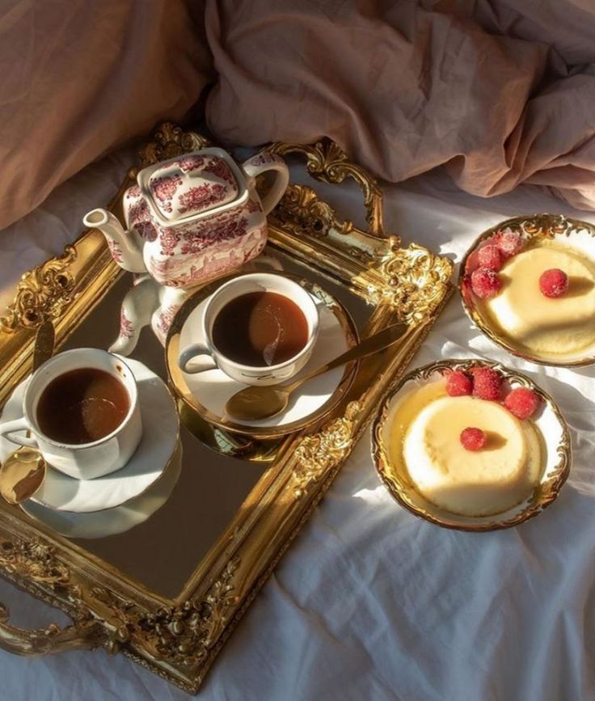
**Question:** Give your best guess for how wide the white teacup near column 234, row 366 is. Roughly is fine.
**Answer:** 11 centimeters

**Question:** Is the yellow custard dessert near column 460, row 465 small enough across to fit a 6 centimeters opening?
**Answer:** no

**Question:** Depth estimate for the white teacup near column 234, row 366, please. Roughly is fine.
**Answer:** 103 centimeters

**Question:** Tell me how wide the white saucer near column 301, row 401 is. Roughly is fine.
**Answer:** 14 centimeters

